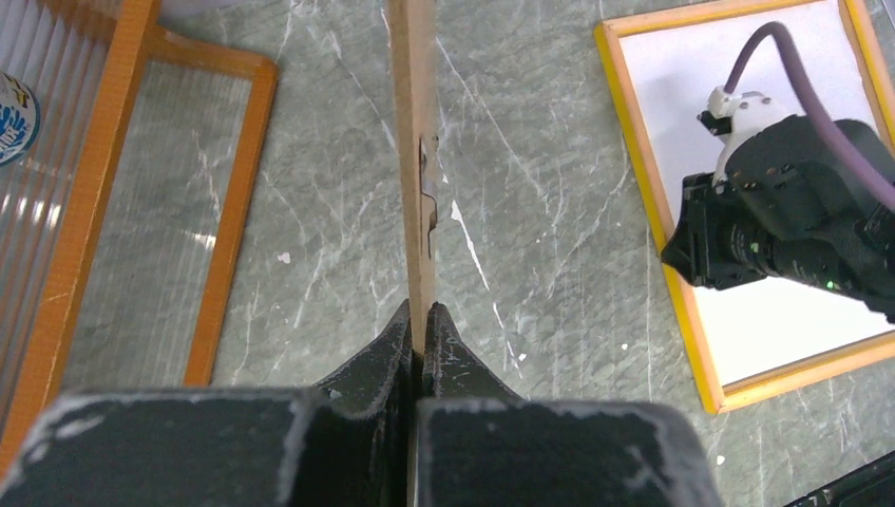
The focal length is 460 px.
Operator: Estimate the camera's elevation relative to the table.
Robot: It's 46.5 centimetres up.
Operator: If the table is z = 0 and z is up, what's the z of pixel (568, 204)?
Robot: It's 0.0 centimetres up.
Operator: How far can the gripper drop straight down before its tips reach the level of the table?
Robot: I'd estimate 31.5 centimetres.
